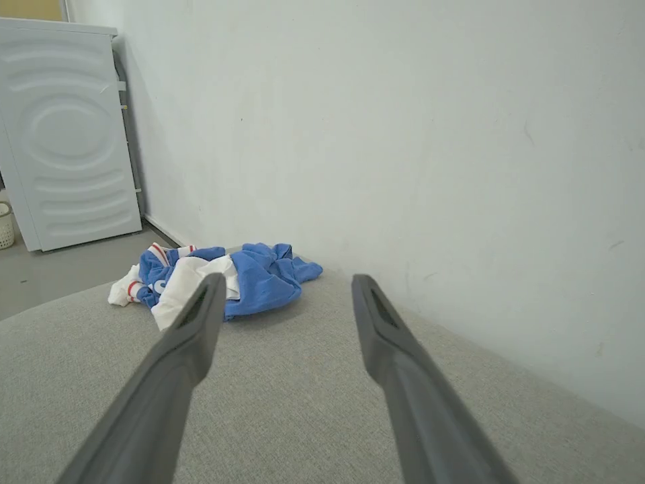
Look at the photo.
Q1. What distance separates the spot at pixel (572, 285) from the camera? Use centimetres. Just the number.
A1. 41.7

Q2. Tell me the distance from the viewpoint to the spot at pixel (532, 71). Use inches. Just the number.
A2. 15.4

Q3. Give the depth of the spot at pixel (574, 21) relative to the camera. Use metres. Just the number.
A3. 0.351

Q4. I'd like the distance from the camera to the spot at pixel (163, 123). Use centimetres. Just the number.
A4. 123.2

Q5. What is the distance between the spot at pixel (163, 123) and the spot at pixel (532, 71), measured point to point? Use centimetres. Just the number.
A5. 123.1

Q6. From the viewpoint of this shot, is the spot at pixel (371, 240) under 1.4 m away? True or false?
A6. True.

